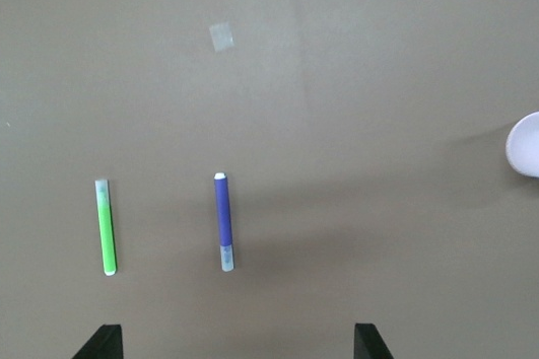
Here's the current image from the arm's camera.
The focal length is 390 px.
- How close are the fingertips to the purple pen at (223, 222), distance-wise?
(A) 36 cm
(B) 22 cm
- (A) 36 cm
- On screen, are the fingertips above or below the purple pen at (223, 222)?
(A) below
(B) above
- (A) below
